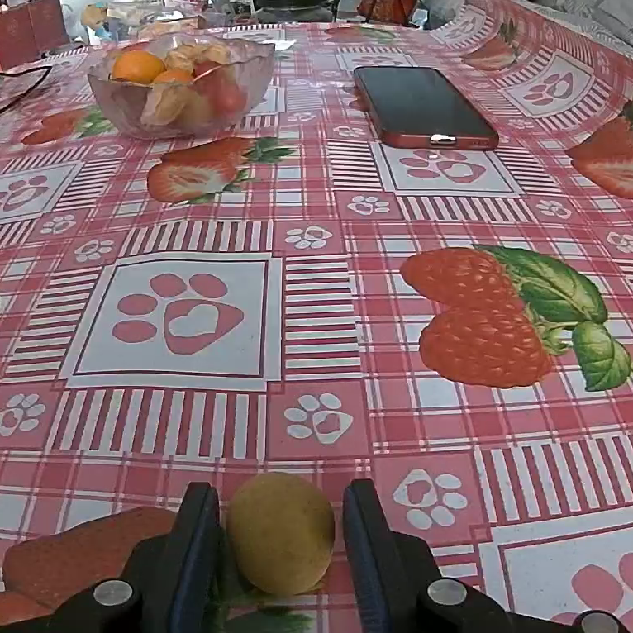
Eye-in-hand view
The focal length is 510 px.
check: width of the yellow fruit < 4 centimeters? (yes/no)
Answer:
yes
